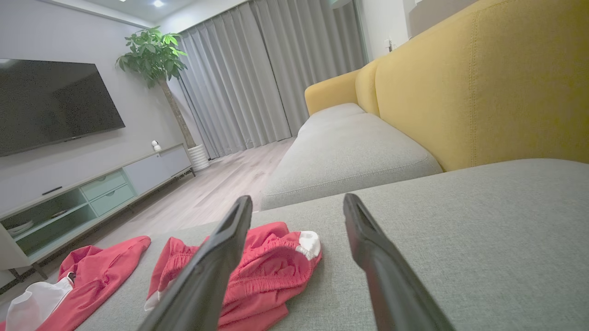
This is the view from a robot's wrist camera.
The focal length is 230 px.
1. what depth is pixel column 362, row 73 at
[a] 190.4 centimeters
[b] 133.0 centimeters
a
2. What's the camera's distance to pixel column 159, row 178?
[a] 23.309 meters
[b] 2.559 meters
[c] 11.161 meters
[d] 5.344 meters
b
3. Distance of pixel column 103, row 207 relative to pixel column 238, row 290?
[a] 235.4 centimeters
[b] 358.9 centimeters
a
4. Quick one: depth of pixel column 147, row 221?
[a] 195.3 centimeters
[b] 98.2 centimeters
a
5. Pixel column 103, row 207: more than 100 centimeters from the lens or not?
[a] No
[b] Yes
b
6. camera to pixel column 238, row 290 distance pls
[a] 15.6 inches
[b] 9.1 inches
b
